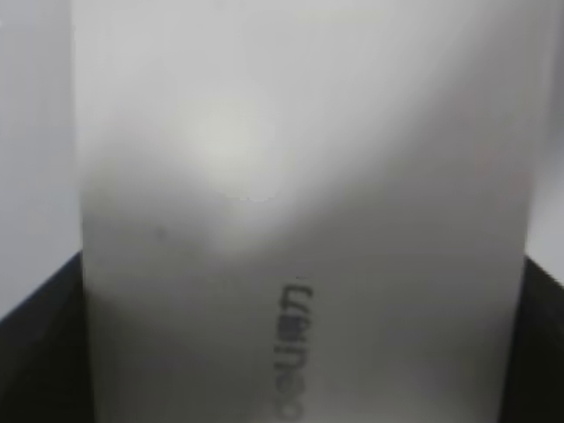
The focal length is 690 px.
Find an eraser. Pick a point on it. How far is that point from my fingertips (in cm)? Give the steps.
Where the fingertips would meet: at (292, 285), depth ≈ 12.1 cm
Eraser: at (310, 182), depth ≈ 9.0 cm
Forward = object depth - fingertip depth = 9.0 - 12.1 = -3.1 cm
Right of the fingertips ≈ 0.3 cm
Down from the fingertips ≈ -2.0 cm
Distance = sqrt(forward^2 + right^2 + down^2) = sqrt((-3.1)^2 + 0.3^2 + (-2.0)^2) = 3.7 cm
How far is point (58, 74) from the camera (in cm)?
25.3
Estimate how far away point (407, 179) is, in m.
0.090
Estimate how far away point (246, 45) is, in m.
0.087
